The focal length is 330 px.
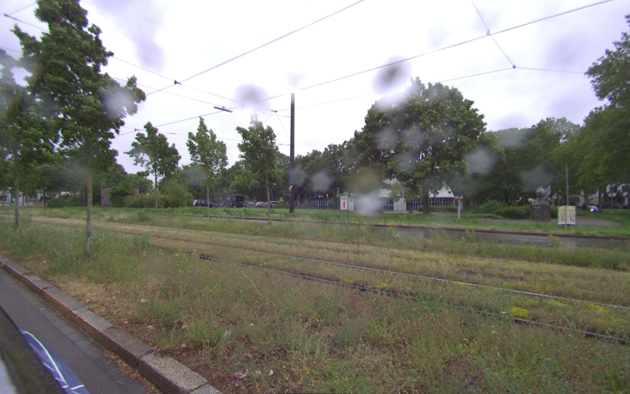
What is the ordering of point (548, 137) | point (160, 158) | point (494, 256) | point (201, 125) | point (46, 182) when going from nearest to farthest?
point (494, 256), point (201, 125), point (160, 158), point (46, 182), point (548, 137)

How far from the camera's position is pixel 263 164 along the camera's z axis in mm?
17181

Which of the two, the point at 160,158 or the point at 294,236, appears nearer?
the point at 294,236

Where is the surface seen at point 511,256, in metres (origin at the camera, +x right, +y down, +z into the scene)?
(5.29, 1.56, 8.62)

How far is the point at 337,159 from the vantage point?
46594 mm

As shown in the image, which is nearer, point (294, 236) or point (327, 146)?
point (294, 236)

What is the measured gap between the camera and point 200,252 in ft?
30.6

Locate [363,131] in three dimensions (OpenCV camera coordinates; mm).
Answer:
(5049, -5897, 30860)

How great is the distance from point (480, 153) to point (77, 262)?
94.7 ft

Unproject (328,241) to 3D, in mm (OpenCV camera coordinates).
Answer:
(694, 1641, 12233)

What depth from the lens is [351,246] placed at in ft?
35.0

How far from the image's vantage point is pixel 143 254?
831cm

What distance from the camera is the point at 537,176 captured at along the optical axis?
45.6m

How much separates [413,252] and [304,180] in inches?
1701

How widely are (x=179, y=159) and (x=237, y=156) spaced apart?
10706 mm

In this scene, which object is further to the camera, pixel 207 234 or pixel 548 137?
pixel 548 137

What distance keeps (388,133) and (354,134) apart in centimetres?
853

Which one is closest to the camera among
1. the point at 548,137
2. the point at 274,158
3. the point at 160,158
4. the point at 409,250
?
the point at 409,250

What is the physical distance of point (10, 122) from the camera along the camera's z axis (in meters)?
12.0

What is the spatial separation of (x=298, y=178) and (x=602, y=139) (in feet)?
120

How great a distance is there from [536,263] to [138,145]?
23918 mm

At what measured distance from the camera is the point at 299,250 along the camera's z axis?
31.2ft

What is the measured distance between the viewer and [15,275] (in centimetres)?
616
